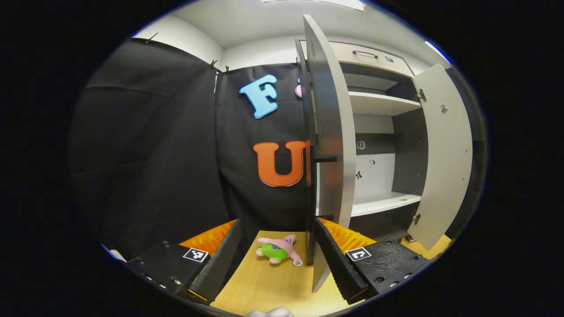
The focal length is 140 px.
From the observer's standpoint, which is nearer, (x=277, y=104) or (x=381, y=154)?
(x=381, y=154)

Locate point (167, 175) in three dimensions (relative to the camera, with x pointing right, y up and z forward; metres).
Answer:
(-0.526, -0.075, 0.503)

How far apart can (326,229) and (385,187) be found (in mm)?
710

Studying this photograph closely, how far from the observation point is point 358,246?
74mm

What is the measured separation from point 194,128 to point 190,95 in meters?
0.226

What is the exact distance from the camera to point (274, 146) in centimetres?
78.8

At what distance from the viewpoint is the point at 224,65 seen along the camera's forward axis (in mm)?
805

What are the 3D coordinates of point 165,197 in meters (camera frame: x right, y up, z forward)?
(-0.532, -0.196, 0.476)

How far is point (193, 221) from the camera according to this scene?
59.5 cm

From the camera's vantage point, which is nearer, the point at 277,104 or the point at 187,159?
the point at 187,159

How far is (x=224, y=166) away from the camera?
2.677ft

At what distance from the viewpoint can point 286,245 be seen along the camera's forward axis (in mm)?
536

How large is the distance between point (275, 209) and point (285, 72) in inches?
39.03

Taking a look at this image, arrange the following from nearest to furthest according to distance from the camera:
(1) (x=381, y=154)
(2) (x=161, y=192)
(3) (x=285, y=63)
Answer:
1. (2) (x=161, y=192)
2. (1) (x=381, y=154)
3. (3) (x=285, y=63)

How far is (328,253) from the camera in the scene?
0.286 ft

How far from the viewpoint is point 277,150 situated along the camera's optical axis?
0.790 metres

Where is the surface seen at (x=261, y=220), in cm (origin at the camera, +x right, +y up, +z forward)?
(-12.1, -44.0, 83.8)

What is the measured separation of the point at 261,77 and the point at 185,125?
57.0 centimetres

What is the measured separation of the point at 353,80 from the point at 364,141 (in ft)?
1.102

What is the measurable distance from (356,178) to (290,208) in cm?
43.5

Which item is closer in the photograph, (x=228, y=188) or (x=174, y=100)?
(x=174, y=100)

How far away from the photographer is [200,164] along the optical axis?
0.702m

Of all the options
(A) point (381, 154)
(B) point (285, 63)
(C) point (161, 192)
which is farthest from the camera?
(B) point (285, 63)
